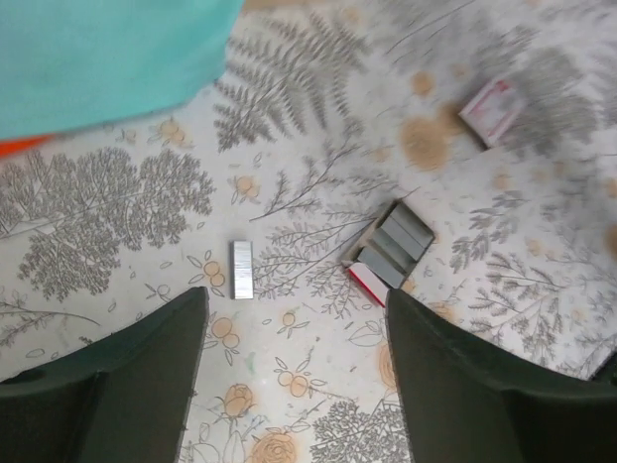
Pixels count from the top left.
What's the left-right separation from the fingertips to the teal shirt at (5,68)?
left by 15.1 centimetres
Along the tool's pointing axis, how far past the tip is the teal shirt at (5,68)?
about 12.6 centimetres
